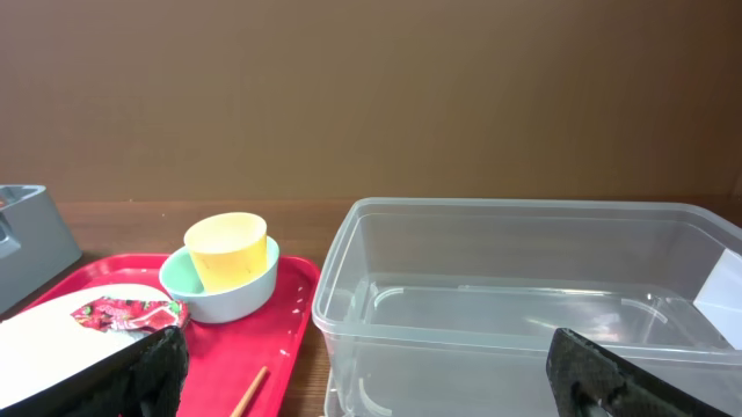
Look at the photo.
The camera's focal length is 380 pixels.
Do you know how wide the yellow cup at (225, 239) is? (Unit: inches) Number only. 2.8
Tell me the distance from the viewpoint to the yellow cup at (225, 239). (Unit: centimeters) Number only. 35.8
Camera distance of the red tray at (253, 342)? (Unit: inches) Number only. 13.5
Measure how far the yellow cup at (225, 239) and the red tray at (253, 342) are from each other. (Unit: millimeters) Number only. 99
